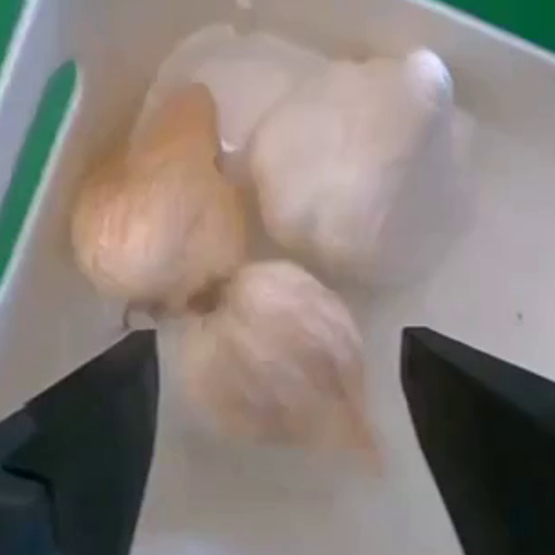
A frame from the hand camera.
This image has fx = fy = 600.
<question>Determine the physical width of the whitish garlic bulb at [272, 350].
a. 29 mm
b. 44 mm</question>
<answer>b.</answer>
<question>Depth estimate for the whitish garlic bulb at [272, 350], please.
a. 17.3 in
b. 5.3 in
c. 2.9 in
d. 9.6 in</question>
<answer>b.</answer>
